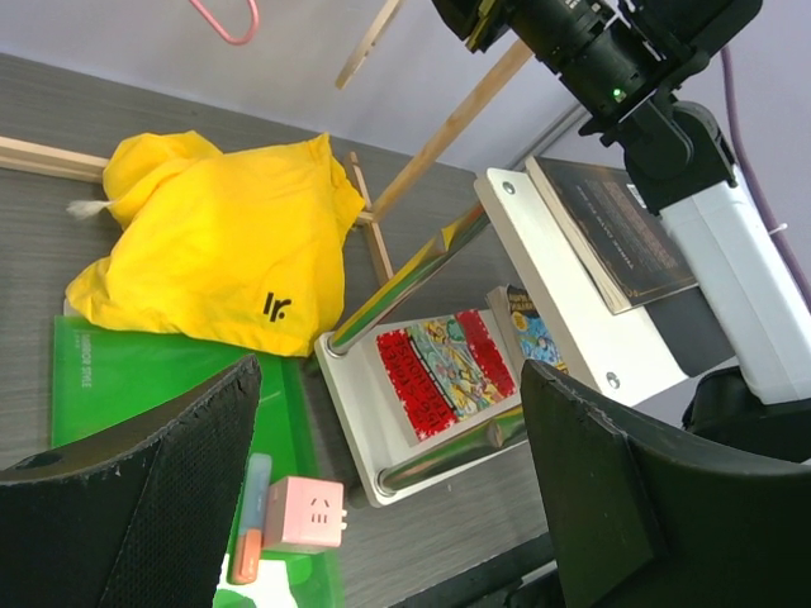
Question: Between saying the black book is on the photo's right and saying it is on the photo's left, which is the mistake, the first or the second?
Answer: the second

Question: Suppose the image is mirrored so that its left and right trade places. Is the black book then on the right or left side?
Answer: left

